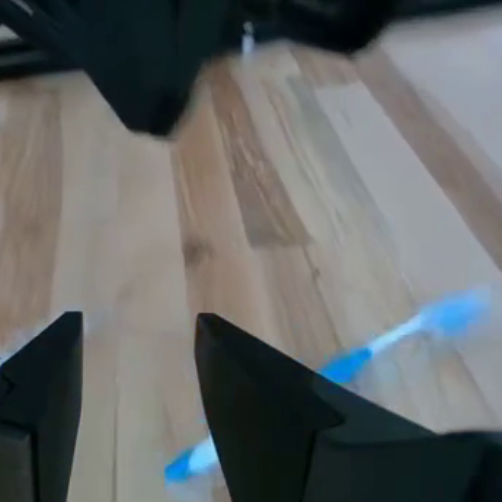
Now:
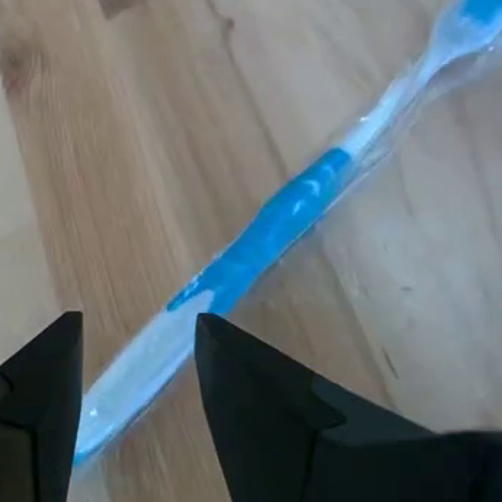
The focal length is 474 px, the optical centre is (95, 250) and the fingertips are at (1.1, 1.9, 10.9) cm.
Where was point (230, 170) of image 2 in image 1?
[309, 337]
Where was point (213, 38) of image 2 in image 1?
[308, 276]
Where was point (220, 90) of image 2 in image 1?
[309, 300]
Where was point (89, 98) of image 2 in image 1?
[234, 280]
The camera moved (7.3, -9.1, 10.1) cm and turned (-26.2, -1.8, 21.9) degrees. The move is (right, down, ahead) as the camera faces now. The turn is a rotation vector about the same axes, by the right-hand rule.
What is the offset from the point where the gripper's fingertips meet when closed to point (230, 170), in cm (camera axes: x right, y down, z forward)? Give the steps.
Same point in image 1: (309, 337)
Lens distortion: small
Corrected for the turn = (309, 337) rotated by (26.2, 1.8, -21.9) degrees = (316, 22)
Shift in y = 22 − 170 = -148 px
Pixels from centre = 22 − 250 = -228 px
Depth = (focal length × move down − pixels from centre × move ahead) ÷ shift = (474 × (-9.1) − (-228) × 10.1) ÷ (-148) = (-4313.4 − (-2302.8)) ÷ (-148) = -2010.6 ÷ (-148) = 13.6 cm
Right of the camera = (x − centre x) × depth ÷ focal length = (230 − 95) × 13.6 ÷ 474 = 3.9 cm
Down from the camera = (y − centre y) × depth ÷ focal length = (170 − 250) × 13.6 ÷ 474 = -2.3 cm
Offset = (right, down, depth) − fingertips = (3.9, -2.3, 13.6) − (1.1, 1.9, 10.9) = (2.8, -4.2, 2.7) cm
Between the fingers? no
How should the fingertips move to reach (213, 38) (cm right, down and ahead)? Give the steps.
Same point in image 1: (308, 276)
Lens distortion: small
Corrected for the turn = (308, 276) rotated by (26.2, 1.8, -21.9) degrees = (303, -49)
Shift in x = 303 − 213 = 90 px
Pixels from centre = 303 − 95 = 208 px
Depth = (focal length × move right − pixels from centre × move ahead) ÷ shift = (474 × 7.3 − 208 × 10.1) ÷ 90 = (3460.2 − 2100.8) ÷ 90 = 1359.4 ÷ 90 = 15.1 cm
Right of the camera = (x − centre x) × depth ÷ focal length = (213 − 95) × 15.1 ÷ 474 = 3.8 cm
Down from the camera = (y − centre y) × depth ÷ focal length = (38 − 250) × 15.1 ÷ 474 = -6.8 cm
Offset = (right, down, depth) − fingertips = (3.8, -6.8, 15.1) − (1.1, 1.9, 10.9) = (2.7, -8.7, 4.2) cm
Between the fingers? no
